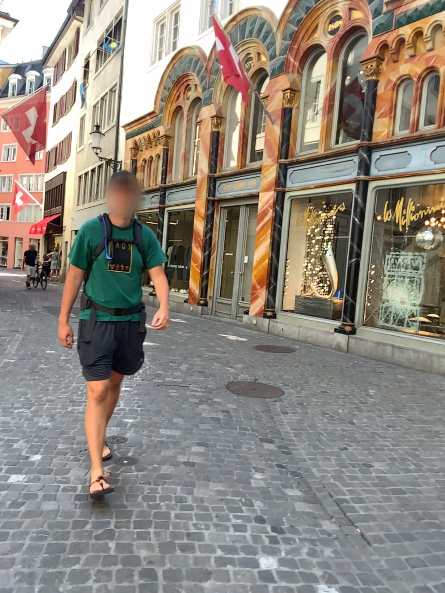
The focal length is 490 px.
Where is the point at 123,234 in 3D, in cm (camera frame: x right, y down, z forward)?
(-62, -38, 307)

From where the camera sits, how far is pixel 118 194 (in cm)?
290

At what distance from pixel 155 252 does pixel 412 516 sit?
2.24m

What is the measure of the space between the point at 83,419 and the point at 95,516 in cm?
120

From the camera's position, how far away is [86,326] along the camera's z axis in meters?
3.02

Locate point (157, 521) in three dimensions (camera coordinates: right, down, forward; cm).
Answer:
(-34, 118, 258)

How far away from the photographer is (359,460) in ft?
12.3

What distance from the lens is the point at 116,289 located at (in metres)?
3.06

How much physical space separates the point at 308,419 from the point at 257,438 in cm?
82

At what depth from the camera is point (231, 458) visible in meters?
3.56

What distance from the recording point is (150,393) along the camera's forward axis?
498cm

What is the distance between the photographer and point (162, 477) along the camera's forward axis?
122 inches

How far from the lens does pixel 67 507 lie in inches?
104

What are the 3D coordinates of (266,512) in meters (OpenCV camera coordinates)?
(0.25, 1.24, 2.82)

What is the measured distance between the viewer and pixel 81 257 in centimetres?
302

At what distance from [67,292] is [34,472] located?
1131 millimetres

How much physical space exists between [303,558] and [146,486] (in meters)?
1.02
